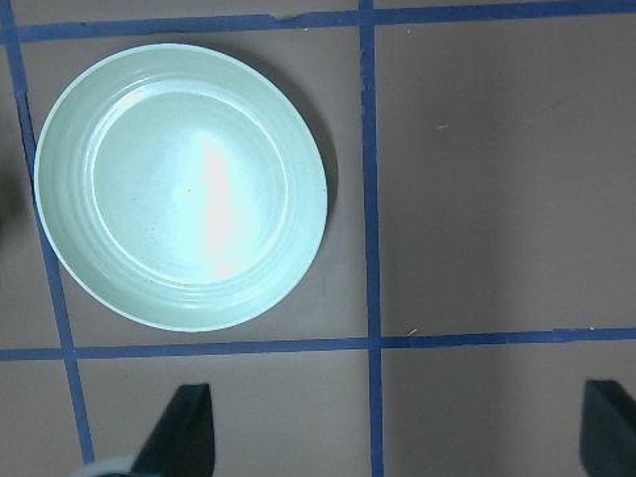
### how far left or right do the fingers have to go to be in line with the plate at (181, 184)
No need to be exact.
14 cm left

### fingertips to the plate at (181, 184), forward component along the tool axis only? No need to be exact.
28 cm

